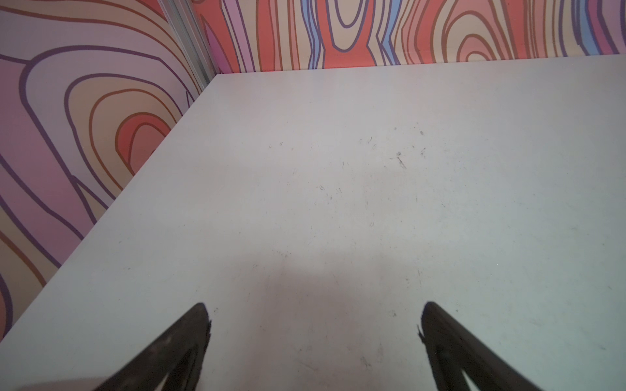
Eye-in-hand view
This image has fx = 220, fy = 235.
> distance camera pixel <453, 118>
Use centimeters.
26.7
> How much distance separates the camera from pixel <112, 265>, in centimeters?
19.8
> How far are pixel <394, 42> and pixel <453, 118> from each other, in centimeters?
17.9
